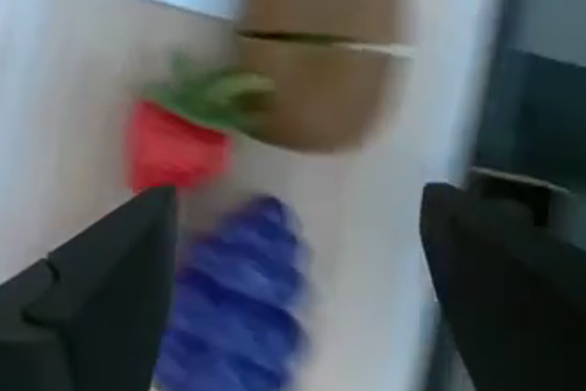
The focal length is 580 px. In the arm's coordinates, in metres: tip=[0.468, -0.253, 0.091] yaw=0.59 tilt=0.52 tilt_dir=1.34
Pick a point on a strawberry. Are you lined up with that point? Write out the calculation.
Strawberry: pixel (189, 113)
Going straight down, the gripper lands at: (206, 179)
Offset right in the image ≈ -0.006 m
Offset up in the image ≈ 0.018 m
Image right, in the arm's axes = (cos(yaw), sin(yaw)) = (cos(0.59), sin(0.59)) = (0.831, 0.556)
Image up, in the arm's axes = (-sin(yaw), cos(yaw)) = (-0.556, 0.831)
Move = offset right × image right + offset up × image up = -0.006 × (0.831, 0.556) + 0.018 × (-0.556, 0.831) = (-0.015, 0.012) m
Target = tip + move = (0.468, -0.253) + (-0.015, 0.012) = (0.453, -0.241) m
Distance to move = √((-0.015)² + 0.012²) = 0.019 m
Lined up (within 0.02 m)? 0.019 < 0.02, so yes
